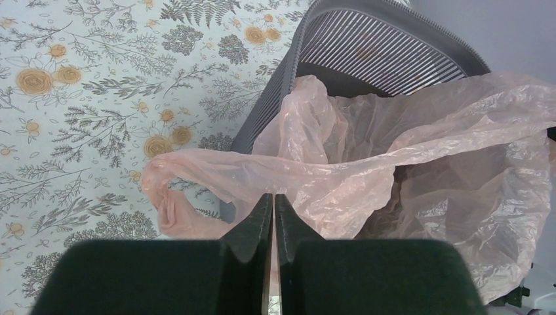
| estimated depth of the bin at (374, 53) (metres) | 0.307 |
| est. distance the point at (103, 173) to the point at (485, 287) (metres) | 0.451 |
| distance from camera to the point at (234, 81) (metres) | 0.505 |
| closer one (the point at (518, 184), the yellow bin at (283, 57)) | Not in this picture. |
